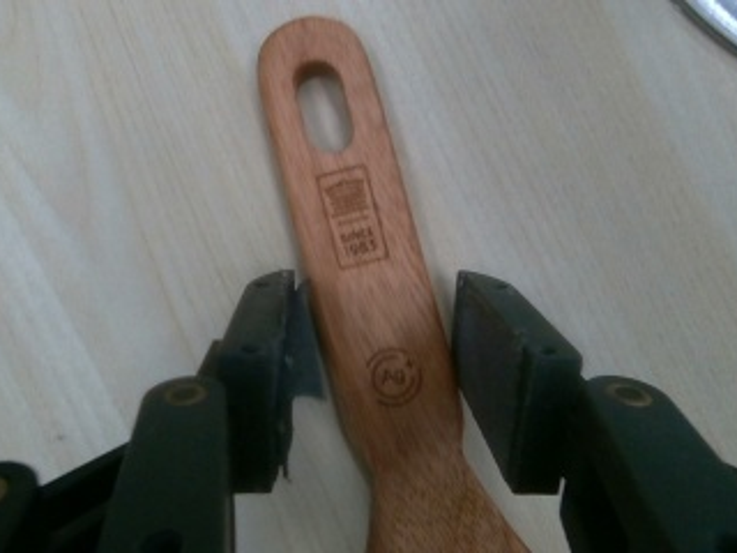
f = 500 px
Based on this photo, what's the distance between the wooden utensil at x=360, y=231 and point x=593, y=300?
5.7 cm
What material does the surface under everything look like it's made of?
Wood
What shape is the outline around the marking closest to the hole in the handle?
The marking closest to the hole is outlined by a rectangle.
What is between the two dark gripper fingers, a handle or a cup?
Handle
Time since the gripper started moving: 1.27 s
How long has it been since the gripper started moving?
It has been 1.27 s since the gripper started moving.
